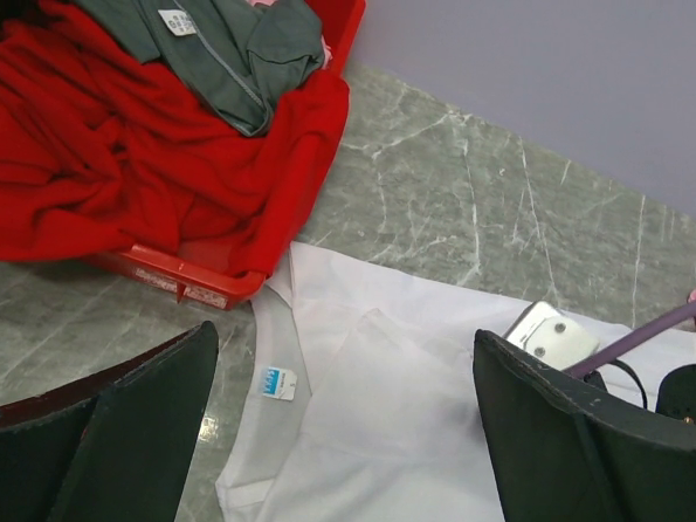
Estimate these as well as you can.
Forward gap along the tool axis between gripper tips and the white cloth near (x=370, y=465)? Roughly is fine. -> 2 inches in the pointing direction.
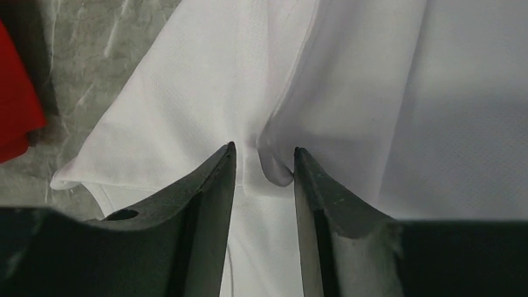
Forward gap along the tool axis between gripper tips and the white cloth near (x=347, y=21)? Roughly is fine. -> 1 inch in the pointing direction.
